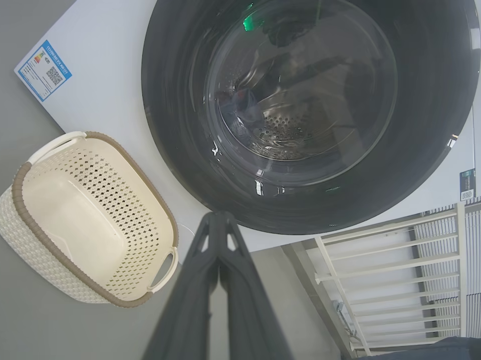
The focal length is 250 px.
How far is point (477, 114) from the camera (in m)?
0.349
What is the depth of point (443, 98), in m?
0.309
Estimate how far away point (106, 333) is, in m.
0.454
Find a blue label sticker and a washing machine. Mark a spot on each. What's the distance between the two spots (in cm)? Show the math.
Blue label sticker: pixel (45, 73), depth ≈ 44.8 cm
Washing machine: pixel (303, 115), depth ≈ 42.5 cm
Gap in the image plane ≈ 48.2 cm
Depth gap = 44.8 - 42.5 = 2.3 cm
Straight-line distance = sqrt(gap in the image plane^2 + depth gap^2) = sqrt(48.2^2 + 2.3^2) = 48.3 cm
